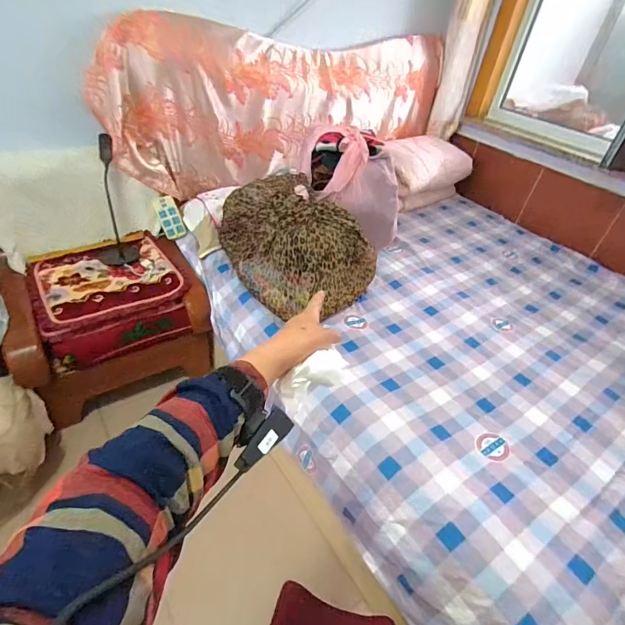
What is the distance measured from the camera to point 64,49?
5.006 ft

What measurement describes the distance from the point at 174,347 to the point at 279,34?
1408 mm

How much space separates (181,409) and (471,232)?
193.3 centimetres

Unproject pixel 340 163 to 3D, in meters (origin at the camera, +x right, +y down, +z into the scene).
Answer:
(0.109, -0.586, 1.522)

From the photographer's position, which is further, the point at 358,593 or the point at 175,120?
the point at 175,120

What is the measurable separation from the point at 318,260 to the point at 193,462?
40.20 inches

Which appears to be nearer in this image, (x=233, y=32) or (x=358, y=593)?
(x=358, y=593)

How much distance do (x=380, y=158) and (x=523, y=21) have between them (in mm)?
1172

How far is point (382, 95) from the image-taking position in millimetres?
2024

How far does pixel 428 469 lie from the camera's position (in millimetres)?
993

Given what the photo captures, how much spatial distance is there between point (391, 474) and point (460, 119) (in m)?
2.067

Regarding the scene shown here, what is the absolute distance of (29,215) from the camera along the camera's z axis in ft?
5.107

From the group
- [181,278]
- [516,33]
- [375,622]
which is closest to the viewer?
[375,622]

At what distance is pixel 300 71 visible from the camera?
1.774 metres

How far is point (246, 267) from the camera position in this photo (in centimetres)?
139.6

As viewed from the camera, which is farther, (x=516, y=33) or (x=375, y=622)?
(x=516, y=33)

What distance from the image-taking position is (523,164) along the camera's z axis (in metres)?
2.132

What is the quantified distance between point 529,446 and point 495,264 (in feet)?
3.089

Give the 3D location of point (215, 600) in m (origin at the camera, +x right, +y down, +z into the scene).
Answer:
(-0.286, 0.848, 1.137)

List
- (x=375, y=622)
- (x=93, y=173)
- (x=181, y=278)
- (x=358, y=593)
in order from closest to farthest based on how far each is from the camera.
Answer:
(x=375, y=622)
(x=358, y=593)
(x=181, y=278)
(x=93, y=173)

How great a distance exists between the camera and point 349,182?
1.553m

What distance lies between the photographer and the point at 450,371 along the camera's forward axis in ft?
4.176

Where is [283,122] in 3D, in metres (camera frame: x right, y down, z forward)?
(-0.140, -0.909, 1.849)
